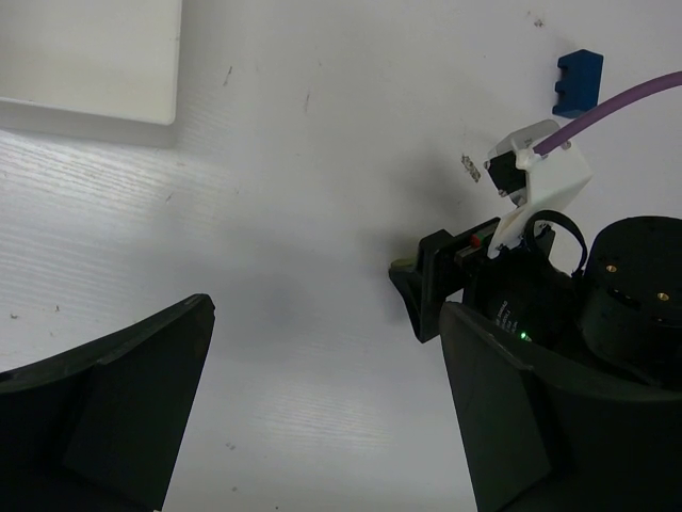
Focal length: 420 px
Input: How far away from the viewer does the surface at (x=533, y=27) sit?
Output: Around 41.9 cm.
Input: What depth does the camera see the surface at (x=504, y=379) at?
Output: 9.1 cm or so.
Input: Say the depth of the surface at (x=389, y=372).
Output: 40.5 cm.
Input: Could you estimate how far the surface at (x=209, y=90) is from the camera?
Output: Close to 31.4 cm.
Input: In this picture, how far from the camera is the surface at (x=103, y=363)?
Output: Depth: 8.6 cm.
